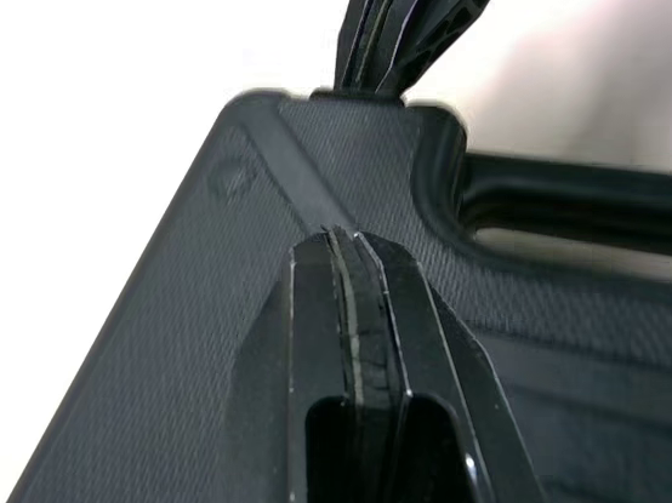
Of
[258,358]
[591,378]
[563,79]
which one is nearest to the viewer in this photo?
[258,358]

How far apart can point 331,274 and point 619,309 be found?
0.189 ft

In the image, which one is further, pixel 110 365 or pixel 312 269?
pixel 110 365

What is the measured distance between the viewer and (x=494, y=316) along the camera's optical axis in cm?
9.2

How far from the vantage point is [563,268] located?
0.319 ft

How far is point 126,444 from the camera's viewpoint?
0.325 ft

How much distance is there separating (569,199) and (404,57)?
0.185 ft

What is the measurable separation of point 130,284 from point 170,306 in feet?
0.048

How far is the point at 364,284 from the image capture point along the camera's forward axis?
0.235 ft

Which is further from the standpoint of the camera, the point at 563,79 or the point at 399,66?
the point at 563,79

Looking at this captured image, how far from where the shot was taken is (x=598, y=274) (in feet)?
0.315

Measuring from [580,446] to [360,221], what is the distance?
0.202ft

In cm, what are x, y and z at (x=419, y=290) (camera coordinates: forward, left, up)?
(7.3, -1.3, -0.6)

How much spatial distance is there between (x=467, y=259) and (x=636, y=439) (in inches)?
1.69

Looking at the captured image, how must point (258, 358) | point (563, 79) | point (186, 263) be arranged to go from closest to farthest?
1. point (258, 358)
2. point (186, 263)
3. point (563, 79)

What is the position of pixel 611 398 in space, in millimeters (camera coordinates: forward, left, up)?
(84, -49, -26)

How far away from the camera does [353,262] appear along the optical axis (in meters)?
0.078

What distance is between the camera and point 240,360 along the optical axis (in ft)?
0.206

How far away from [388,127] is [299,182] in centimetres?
2.6

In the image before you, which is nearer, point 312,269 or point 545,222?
point 312,269

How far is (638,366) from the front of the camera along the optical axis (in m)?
0.086

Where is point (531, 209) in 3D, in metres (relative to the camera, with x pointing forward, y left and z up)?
(0.126, -0.051, 0.011)

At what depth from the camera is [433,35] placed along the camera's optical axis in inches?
5.04
